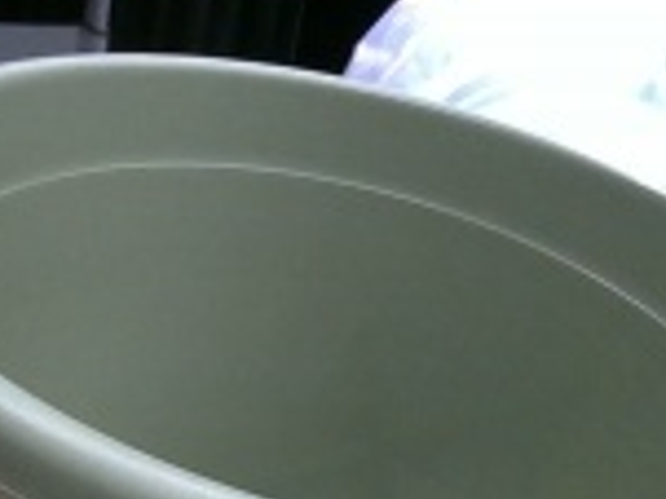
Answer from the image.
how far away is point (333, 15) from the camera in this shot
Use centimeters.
About 183.2cm from the camera.

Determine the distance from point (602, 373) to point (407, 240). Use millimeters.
They're about 63mm apart.

